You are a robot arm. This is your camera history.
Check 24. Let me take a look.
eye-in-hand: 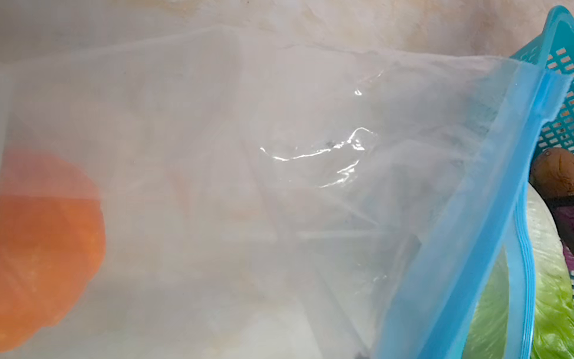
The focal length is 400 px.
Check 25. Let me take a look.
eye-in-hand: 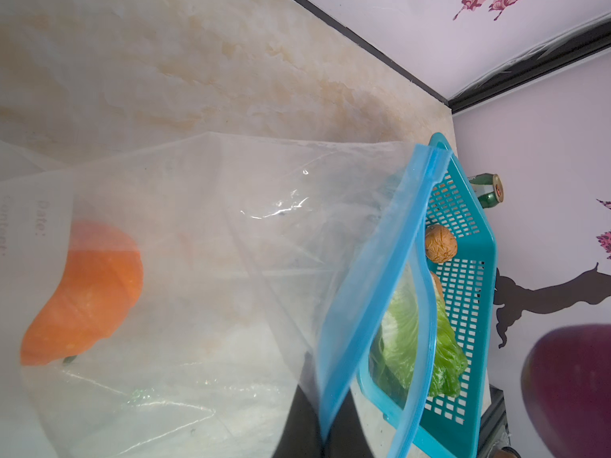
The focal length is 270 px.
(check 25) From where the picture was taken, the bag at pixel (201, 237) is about 258 mm away.
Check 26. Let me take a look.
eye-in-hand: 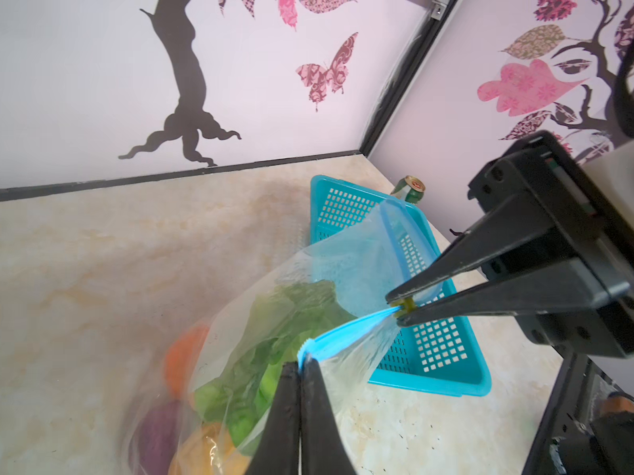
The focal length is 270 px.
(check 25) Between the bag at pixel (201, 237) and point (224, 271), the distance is 38 mm.
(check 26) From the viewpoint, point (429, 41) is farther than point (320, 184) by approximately 198 mm.
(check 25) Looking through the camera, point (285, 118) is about 340 mm away.
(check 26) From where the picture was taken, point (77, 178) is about 443 mm away.
